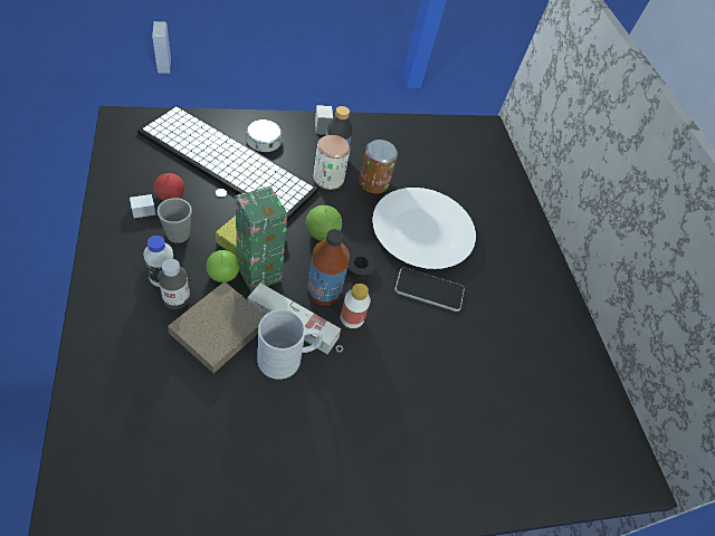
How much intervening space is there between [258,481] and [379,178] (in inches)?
27.72

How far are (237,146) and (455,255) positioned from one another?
0.574 meters

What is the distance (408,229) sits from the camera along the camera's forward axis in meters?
1.278

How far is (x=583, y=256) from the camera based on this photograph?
1238 mm

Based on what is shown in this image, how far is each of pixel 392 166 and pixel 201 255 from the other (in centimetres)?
46.8

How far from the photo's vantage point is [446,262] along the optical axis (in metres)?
1.220

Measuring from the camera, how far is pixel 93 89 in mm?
2595

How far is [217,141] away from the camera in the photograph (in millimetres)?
1330

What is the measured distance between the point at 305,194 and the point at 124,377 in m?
0.551

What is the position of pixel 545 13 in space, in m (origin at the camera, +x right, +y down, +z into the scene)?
(0.454, -0.613, 1.352)

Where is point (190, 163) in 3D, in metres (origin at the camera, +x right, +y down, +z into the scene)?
(-0.384, -0.241, 1.284)

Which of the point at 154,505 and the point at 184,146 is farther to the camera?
the point at 184,146

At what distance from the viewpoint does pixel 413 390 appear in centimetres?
104.8

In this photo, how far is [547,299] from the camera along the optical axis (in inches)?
48.30

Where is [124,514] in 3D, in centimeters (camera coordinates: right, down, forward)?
(-35.5, 37.6, 85.0)

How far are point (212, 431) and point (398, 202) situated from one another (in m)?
0.661

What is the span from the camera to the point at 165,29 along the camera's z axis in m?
2.623

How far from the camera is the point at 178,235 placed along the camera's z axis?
1.134 meters

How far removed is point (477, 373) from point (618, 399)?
28.6cm
